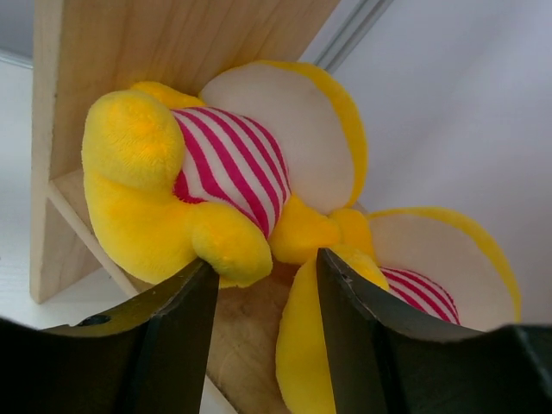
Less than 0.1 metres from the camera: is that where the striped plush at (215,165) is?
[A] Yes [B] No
B
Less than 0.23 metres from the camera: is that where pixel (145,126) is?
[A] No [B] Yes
B
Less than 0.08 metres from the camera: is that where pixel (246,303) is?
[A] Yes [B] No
B
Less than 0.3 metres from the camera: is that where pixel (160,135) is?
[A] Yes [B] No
A
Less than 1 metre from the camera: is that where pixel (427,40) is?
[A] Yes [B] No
A
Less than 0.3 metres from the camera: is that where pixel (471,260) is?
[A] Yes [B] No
A
